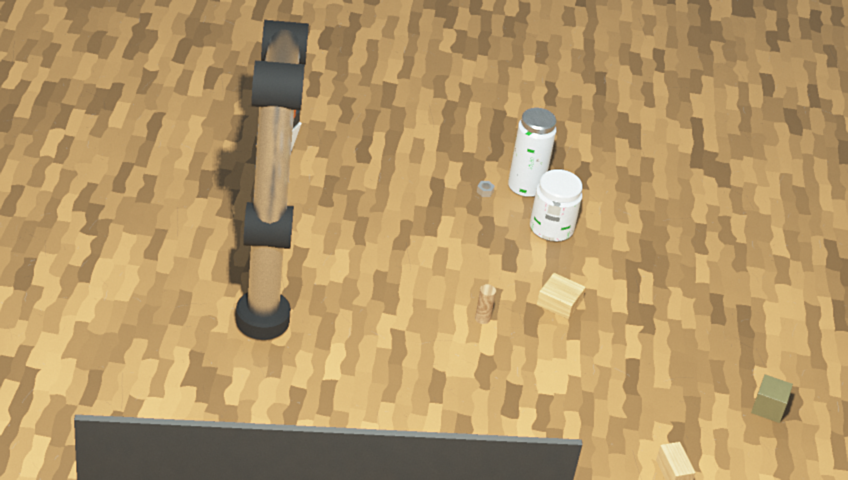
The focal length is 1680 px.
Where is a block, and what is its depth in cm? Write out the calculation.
Pixel: (561, 296)
Edges: (543, 288), (579, 304)
Size in the image = sqrt((579 - 543)^2 + (304 - 288)^2) = 39 px
True size: about 6.2 cm
Distance = focal length * true size / size in the image = 1680 * 6.2 / 39 = 267.1 cm
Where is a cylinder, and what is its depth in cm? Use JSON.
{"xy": [485, 304], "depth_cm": 259.9}
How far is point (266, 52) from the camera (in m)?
2.552
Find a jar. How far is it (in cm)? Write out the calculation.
Pixel: (532, 150)
Edges: (523, 195), (541, 108)
Size in the image = sqrt((541 - 523)^2 + (195 - 108)^2) = 89 px
True size: about 15.7 cm
Distance = focal length * true size / size in the image = 1680 * 15.7 / 89 = 296.4 cm
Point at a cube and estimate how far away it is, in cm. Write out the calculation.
Pixel: (772, 398)
Edges: (765, 417), (778, 379)
Size in the image = sqrt((778 - 765)^2 + (417 - 379)^2) = 40 px
True size: about 6.0 cm
Distance = focal length * true size / size in the image = 1680 * 6.0 / 40 = 252.0 cm
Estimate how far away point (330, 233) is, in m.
2.745
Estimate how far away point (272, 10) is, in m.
3.196
